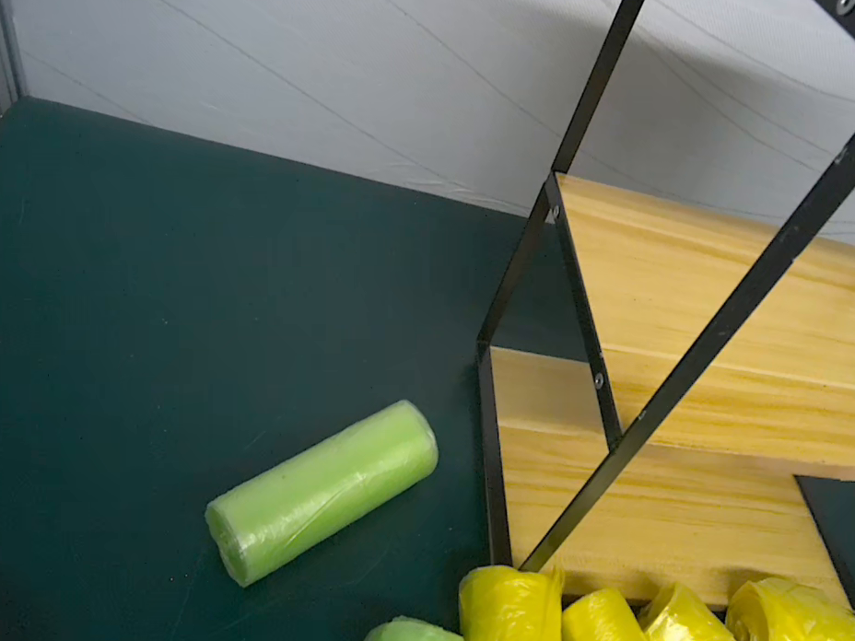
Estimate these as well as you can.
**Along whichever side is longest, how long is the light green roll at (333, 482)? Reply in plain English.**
It measures roughly 13.8 cm.

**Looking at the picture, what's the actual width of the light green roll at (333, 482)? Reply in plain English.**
I'd estimate 4.8 cm.

